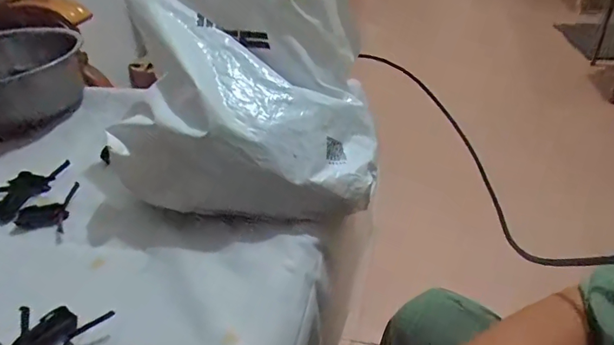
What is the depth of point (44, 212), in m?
0.47
